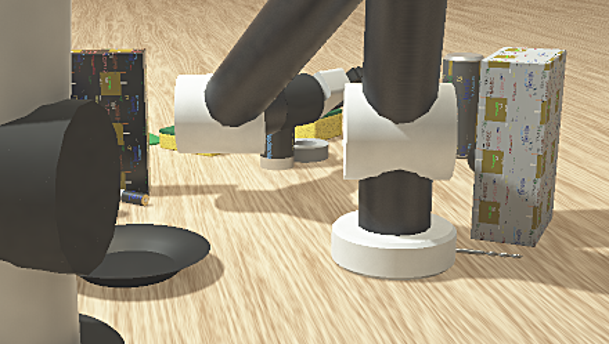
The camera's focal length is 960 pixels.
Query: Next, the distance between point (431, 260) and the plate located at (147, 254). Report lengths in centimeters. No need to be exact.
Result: 26 cm.
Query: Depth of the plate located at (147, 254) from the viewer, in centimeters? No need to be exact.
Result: 90 cm.
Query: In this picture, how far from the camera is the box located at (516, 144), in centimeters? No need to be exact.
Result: 93 cm.
